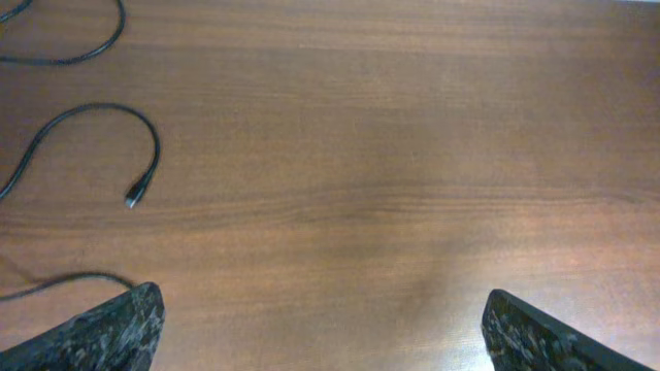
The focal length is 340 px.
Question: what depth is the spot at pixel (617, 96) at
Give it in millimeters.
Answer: about 597 mm

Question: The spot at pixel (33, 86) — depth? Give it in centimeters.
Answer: about 43.5 cm

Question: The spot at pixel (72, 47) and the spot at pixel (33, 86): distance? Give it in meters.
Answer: about 0.073 m

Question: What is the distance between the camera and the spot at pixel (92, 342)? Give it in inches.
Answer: about 2.6 in

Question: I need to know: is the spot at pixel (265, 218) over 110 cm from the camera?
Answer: no

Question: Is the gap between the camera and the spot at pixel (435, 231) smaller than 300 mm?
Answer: no

